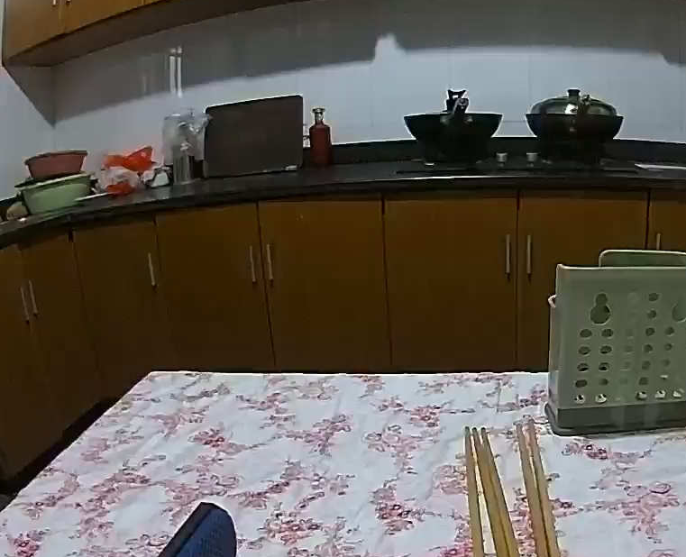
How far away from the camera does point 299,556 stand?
32.0cm

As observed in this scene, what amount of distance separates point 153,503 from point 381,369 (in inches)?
53.62

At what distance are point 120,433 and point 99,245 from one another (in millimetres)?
1515

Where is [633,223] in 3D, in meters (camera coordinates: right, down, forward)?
(0.814, -0.173, 1.428)

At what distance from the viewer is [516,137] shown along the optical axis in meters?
1.979

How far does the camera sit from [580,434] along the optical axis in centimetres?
42.1

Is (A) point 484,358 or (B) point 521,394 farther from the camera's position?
(A) point 484,358

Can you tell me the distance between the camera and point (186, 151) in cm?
219.5

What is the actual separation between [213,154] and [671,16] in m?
1.890

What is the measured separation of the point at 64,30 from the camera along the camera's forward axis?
1.917 m

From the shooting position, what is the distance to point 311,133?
2.109 metres

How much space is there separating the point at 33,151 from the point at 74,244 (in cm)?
85.1

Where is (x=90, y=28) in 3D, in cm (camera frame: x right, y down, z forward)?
(-107.0, -101.8, 193.9)

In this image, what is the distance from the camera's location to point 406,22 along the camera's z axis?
1989mm

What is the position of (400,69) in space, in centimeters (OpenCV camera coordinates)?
(19.0, -80.3, 203.1)

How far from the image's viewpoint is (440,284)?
1604 mm

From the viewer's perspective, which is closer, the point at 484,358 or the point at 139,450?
the point at 139,450

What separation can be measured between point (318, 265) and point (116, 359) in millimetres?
889

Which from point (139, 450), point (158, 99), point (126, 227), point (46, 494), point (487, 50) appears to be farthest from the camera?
point (158, 99)

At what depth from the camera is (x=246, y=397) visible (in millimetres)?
561

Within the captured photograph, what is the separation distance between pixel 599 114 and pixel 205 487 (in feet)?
5.236

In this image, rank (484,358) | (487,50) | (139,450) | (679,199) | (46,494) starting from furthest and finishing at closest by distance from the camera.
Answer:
(487,50)
(484,358)
(679,199)
(139,450)
(46,494)
